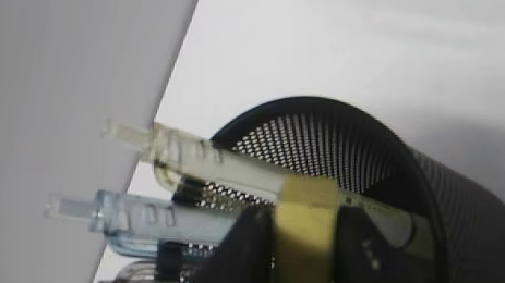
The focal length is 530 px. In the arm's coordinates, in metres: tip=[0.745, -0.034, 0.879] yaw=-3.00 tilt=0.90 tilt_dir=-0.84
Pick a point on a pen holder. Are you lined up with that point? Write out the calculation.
Pen holder: at (317, 137)
Going straight down, the gripper lands at: (456, 275)
Error right in the image ≈ -0.006 m
Error up in the image ≈ 0.034 m
Image right, in the arm's axes = (cos(yaw), sin(yaw)) = (cos(-3.00), sin(-3.00)) = (-0.990, -0.141)
Image up, in the arm's axes = (-sin(yaw), cos(yaw)) = (0.141, -0.990)
Move = error right * image right + error up * image up = -0.006 * (-0.990, -0.141) + 0.034 * (0.141, -0.990) = (0.011, -0.033) m
Target = tip + move = (0.745, -0.034) + (0.011, -0.033) = (0.756, -0.067) m
Distance to move = sqrt(0.011^2 + (-0.033)^2) = 0.035 m
Lined up (within 0.02 m)? 0.035 >= 0.02, so no
